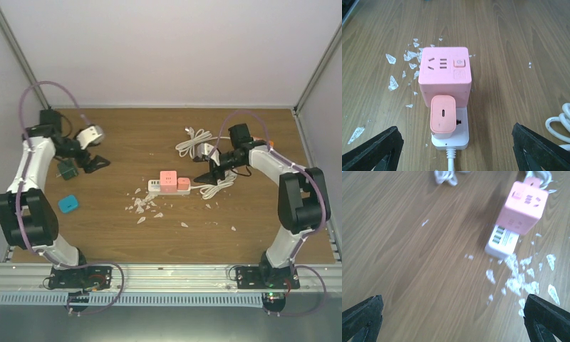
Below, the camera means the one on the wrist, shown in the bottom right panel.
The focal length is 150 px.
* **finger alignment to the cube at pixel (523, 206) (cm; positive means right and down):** [+11.4, -3.2]
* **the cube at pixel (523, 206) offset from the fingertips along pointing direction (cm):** 17.5
